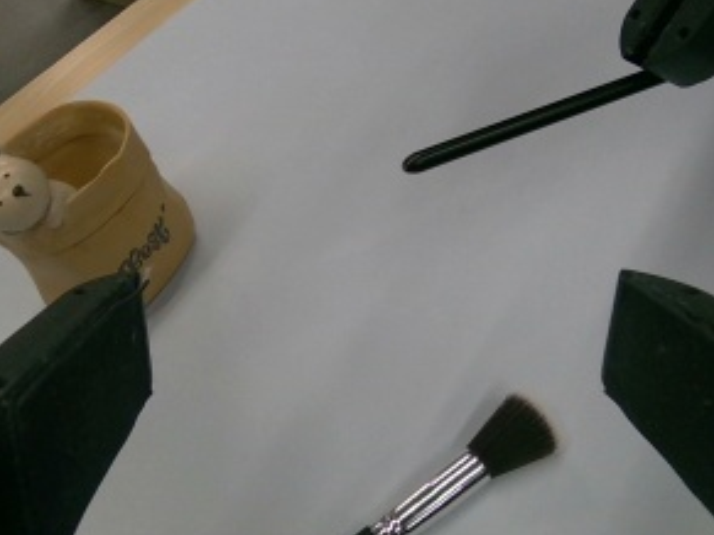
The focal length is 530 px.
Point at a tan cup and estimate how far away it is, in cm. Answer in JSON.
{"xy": [104, 209], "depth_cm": 22.3}
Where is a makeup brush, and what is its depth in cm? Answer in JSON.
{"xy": [452, 479], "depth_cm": 19.0}
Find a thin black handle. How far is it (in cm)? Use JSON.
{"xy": [523, 123], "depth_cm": 14.6}
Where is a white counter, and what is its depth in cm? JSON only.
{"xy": [330, 251], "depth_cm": 26.8}
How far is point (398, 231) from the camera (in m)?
0.266
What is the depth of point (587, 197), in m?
0.256
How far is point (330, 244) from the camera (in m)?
0.271
